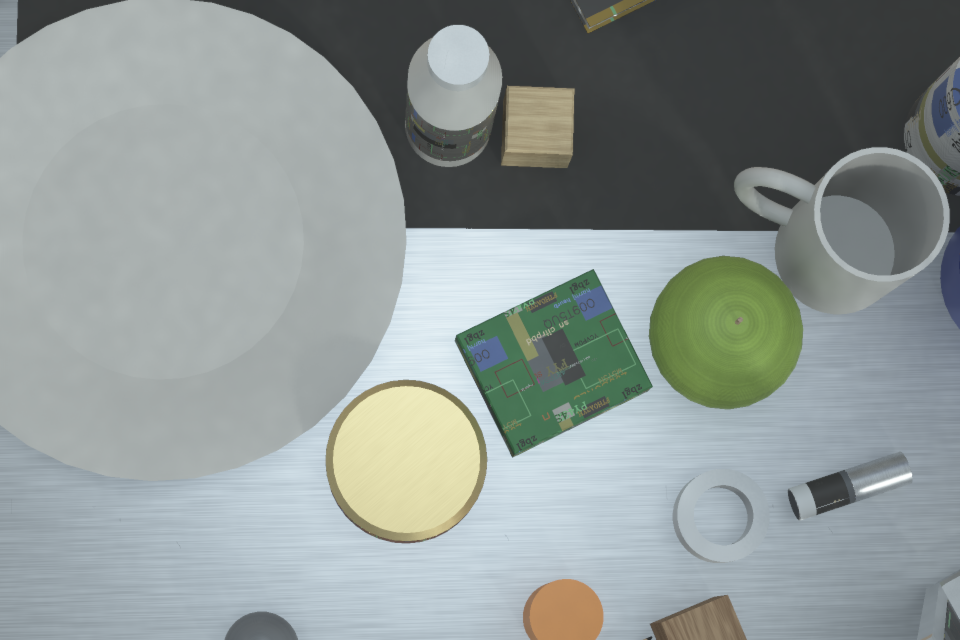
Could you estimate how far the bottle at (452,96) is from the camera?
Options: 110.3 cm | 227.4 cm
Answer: 110.3 cm
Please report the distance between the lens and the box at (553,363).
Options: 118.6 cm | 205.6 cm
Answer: 118.6 cm
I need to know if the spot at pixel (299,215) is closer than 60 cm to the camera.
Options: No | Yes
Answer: No
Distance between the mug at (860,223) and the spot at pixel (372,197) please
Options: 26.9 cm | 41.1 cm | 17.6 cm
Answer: 26.9 cm
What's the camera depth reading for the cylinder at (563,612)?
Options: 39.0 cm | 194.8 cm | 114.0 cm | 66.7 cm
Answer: 114.0 cm
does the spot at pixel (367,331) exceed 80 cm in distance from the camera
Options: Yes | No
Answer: Yes
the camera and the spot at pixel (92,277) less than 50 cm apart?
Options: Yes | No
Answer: No
